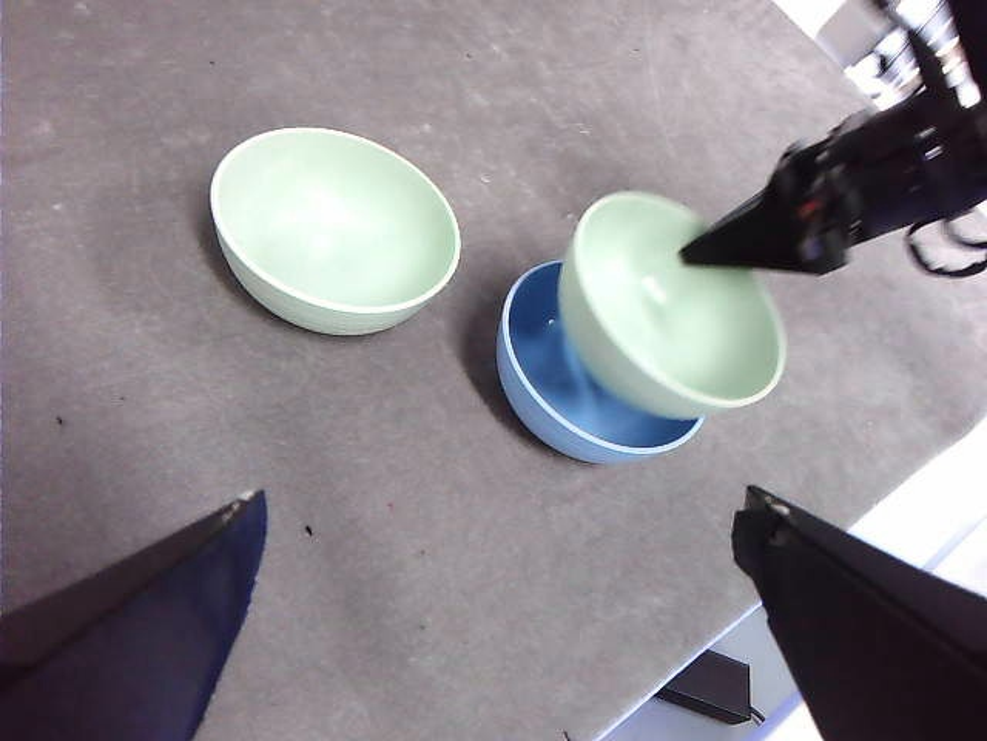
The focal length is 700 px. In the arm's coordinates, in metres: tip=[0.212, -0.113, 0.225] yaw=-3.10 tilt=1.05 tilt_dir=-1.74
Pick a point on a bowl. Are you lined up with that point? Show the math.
Bowl: pixel (336, 232)
Spot straight below the gripper: (327, 737)
Offset right in the image ≈ -0.040 m
Offset up in the image ≈ 0.282 m
Image right, in the arm's axes = (cos(yaw), sin(yaw)) = (cos(-3.10), sin(-3.10)) = (-0.999, -0.042)
Image up, in the arm's axes = (-sin(yaw), cos(yaw)) = (0.042, -0.999)
Move = offset right × image right + offset up × image up = -0.040 × (-0.999, -0.042) + 0.282 × (0.042, -0.999) = (0.052, -0.280) m
Target = tip + move = (0.212, -0.113) + (0.052, -0.280) = (0.264, -0.393) m
Distance to move = √(0.052² + (-0.280)²) = 0.285 m
Lined up (within 0.02 m)? 0.285 ≥ 0.02, so no
